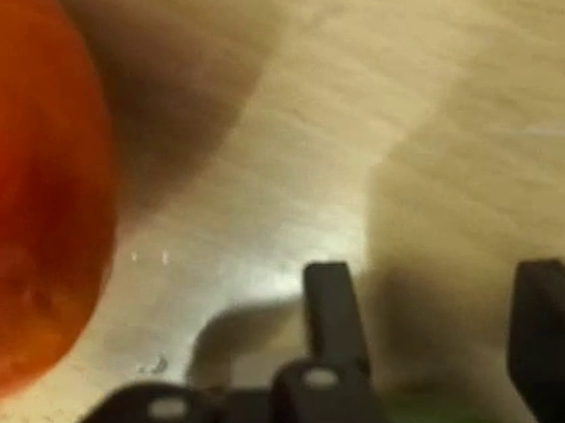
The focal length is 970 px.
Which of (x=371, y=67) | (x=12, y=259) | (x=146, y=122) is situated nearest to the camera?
(x=12, y=259)

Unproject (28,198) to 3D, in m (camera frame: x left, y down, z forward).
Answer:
(0.034, -0.002, 0.131)

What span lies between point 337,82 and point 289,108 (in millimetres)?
10

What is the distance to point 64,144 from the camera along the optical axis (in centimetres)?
13.5

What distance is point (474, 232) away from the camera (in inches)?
6.32

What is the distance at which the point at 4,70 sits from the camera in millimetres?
130

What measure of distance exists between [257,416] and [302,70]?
5.9 centimetres

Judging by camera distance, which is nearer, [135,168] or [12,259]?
[12,259]

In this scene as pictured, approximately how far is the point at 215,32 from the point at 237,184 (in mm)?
27

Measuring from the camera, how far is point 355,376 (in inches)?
5.00

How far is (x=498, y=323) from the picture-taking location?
166mm

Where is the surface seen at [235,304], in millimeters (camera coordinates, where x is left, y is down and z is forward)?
(9, 18, 186)

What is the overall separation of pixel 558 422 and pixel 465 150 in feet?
0.148

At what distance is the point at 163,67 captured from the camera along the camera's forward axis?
169mm

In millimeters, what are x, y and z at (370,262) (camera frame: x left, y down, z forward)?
(-16, 9, 171)

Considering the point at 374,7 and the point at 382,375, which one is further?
the point at 382,375

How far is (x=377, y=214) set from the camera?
0.166 m

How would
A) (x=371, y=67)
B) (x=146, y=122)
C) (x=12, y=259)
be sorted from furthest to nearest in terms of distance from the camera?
(x=146, y=122) > (x=371, y=67) > (x=12, y=259)

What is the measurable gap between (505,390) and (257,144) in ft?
0.204

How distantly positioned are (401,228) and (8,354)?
6.7cm

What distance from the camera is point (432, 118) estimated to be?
0.507 ft

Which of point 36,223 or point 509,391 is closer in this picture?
point 36,223

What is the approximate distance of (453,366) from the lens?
17.4 centimetres
